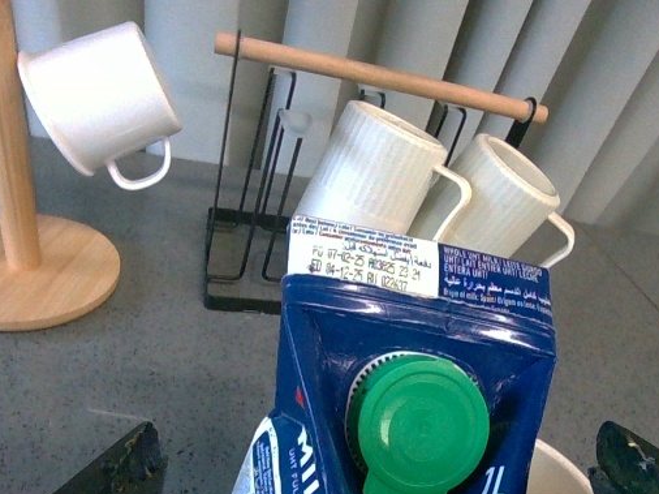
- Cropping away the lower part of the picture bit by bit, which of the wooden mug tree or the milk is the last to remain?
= the wooden mug tree
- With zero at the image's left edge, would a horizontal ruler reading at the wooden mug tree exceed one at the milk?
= no
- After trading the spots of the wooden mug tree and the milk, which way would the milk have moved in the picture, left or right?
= left
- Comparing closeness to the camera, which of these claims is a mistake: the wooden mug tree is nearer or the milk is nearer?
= the wooden mug tree is nearer
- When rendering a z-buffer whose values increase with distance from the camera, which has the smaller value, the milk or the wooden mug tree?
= the milk
